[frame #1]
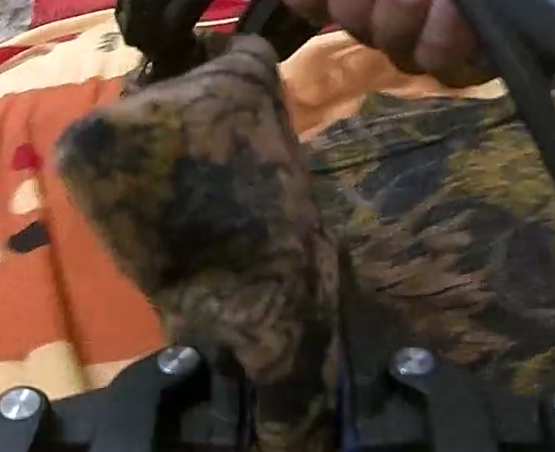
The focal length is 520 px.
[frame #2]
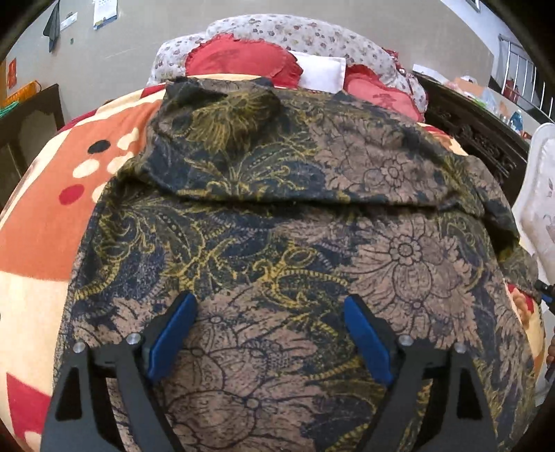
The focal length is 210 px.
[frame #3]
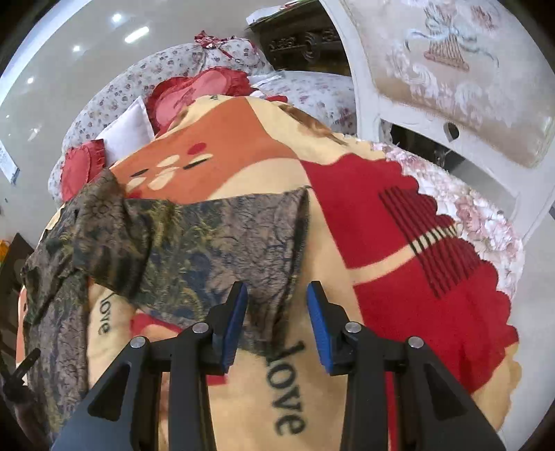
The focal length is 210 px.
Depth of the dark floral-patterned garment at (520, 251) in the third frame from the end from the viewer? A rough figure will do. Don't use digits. twenty-four centimetres
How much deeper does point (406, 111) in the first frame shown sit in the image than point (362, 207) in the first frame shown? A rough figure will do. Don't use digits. five centimetres
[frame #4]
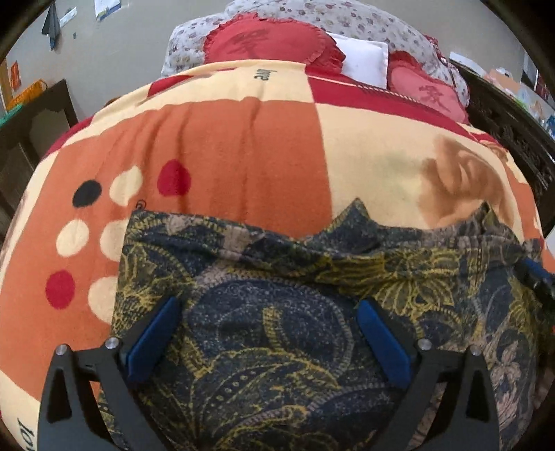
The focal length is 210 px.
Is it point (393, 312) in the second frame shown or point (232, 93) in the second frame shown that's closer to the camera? point (393, 312) in the second frame shown
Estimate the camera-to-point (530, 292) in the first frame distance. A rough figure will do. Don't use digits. twenty-two centimetres
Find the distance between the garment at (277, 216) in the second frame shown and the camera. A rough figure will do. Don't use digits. sixteen centimetres
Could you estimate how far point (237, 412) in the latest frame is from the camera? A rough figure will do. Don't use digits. seven centimetres
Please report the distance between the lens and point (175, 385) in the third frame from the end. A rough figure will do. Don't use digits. eight centimetres
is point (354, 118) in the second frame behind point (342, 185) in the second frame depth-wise yes
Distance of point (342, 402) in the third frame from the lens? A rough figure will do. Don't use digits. nine centimetres
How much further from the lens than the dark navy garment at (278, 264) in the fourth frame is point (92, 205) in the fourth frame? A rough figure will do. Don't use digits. two centimetres
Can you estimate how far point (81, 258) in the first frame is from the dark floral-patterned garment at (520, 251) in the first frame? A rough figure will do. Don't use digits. twenty-three centimetres
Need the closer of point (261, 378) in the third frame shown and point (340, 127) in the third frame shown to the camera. point (261, 378) in the third frame shown
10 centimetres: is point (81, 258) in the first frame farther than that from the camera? yes
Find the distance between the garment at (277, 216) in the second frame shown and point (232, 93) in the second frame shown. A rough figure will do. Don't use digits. fourteen centimetres
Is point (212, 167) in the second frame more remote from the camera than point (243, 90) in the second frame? no
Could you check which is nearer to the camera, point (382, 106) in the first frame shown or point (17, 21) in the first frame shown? point (382, 106) in the first frame shown
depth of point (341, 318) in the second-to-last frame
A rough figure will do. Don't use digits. eight centimetres
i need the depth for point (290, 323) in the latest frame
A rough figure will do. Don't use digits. nine centimetres
